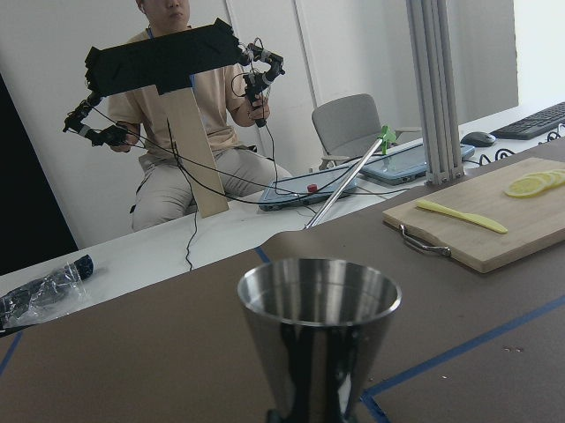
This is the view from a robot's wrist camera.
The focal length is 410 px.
Give me the range from the camera to the spot at pixel column 428, row 120. In metres, please. Round it.

0.8 m

Give me the range from the camera to the spot at pixel column 517, row 89. In metres, please. Round it.

2.4 m

Give me the range from the camera to the spot at pixel column 319, row 115. In metres, please. Round it.

2.2 m

Give me the range from the camera to the spot at pixel column 84, row 13. In metres, please. Round it.

2.2 m

